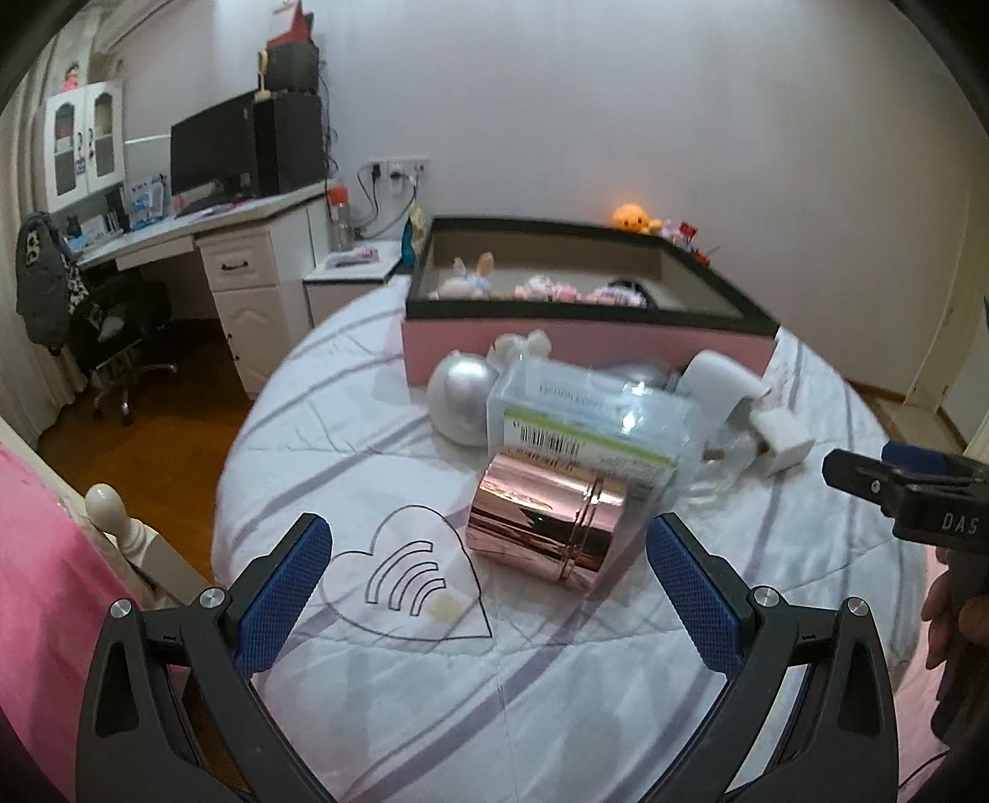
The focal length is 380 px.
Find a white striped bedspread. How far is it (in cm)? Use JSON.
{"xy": [458, 676], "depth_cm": 10.9}
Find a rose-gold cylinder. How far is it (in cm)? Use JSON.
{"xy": [544, 519], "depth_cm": 12.6}
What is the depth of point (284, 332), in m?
1.107
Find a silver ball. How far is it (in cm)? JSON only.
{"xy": [458, 388], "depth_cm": 18.4}
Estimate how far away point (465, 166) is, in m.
1.211
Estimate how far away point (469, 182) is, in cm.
125.1
